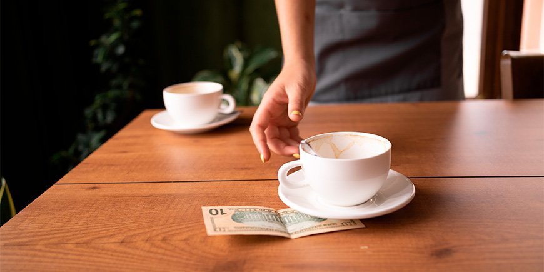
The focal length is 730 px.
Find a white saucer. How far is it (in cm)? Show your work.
Position in the image: (365, 210)
Endpoints: (281, 200), (413, 196)
Span in pixels = sqrt((413 - 281)**2 + (200 - 196)**2) = 132 px
Physical span ~ 14.9 cm
Distance from the camera = focal length * physical span / span in pixels = 730 * 14.9 / 132 = 82.4 cm
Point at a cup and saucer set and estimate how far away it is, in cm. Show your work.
Position in the image: (344, 178)
Endpoints: (277, 176), (413, 183)
Span in pixels = sqrt((413 - 277)**2 + (183 - 176)**2) = 136 px
Physical span ~ 15.1 cm
Distance from the camera = focal length * physical span / span in pixels = 730 * 15.1 / 136 = 81.1 cm
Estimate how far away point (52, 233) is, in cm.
80.7
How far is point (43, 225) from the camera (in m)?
0.827
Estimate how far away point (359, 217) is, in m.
0.773
